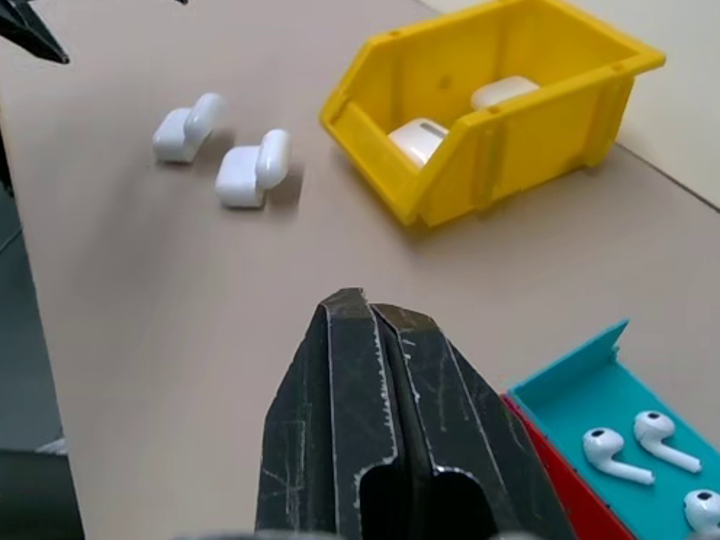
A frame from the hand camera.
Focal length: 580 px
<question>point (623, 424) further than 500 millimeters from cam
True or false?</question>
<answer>False</answer>
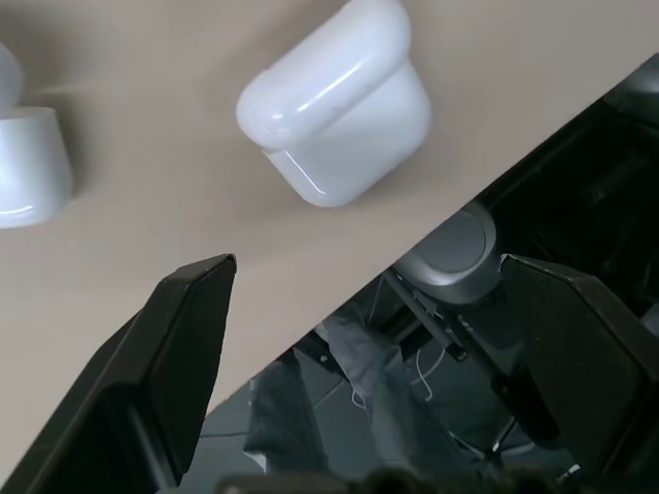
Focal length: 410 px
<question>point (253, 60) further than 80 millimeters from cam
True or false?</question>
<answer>True</answer>
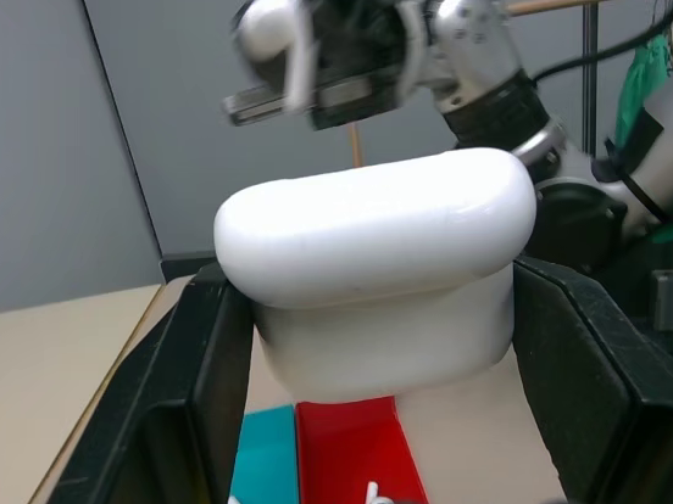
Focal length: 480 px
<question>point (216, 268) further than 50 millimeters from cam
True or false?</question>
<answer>True</answer>
